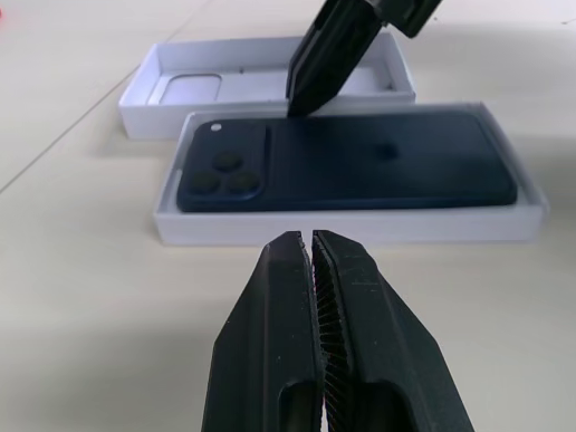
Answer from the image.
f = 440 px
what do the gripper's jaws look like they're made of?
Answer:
black plastic
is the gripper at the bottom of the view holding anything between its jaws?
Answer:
no, nothing
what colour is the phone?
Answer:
dark blue
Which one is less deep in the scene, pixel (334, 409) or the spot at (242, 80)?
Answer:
pixel (334, 409)
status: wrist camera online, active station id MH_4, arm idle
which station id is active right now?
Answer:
the active station id is MH_4.
